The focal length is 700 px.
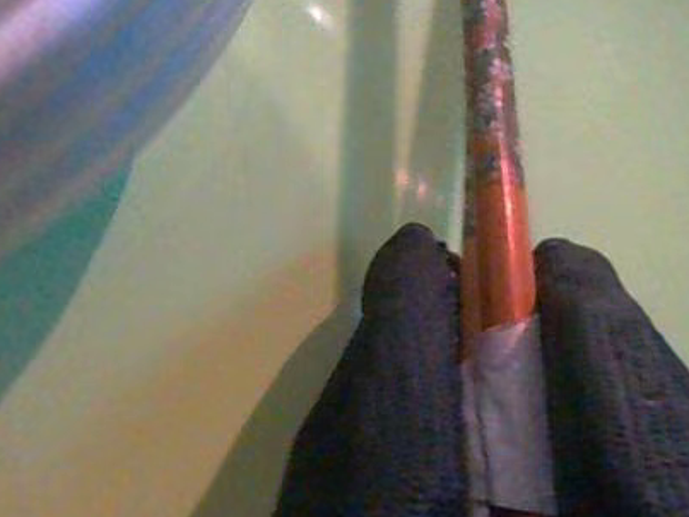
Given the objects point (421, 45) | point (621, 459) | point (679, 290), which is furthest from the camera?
point (421, 45)

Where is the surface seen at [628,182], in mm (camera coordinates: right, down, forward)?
(48, -13, 111)

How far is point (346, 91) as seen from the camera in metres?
0.13

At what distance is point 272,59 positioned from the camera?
0.429 feet

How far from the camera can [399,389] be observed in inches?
2.50

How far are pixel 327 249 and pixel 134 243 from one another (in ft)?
0.10

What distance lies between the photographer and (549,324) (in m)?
0.07

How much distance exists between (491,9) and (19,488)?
0.327ft

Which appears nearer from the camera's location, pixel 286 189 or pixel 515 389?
pixel 515 389

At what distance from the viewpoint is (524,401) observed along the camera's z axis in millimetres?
70

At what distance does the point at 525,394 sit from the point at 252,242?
0.197 feet

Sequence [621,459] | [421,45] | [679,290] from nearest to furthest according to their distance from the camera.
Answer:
[621,459] < [679,290] < [421,45]

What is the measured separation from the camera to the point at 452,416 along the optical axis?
63 millimetres

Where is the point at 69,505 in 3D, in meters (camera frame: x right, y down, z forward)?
(-0.039, 0.035, 0.104)

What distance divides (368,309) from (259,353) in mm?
36

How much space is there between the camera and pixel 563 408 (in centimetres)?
6.6

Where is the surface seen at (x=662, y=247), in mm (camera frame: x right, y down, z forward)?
(51, -1, 105)

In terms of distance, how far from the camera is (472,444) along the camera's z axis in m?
0.07

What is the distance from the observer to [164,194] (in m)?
0.12

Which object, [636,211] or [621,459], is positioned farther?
[636,211]

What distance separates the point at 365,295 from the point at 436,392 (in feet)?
0.06

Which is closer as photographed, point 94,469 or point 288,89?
point 94,469

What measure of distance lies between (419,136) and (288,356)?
45 mm
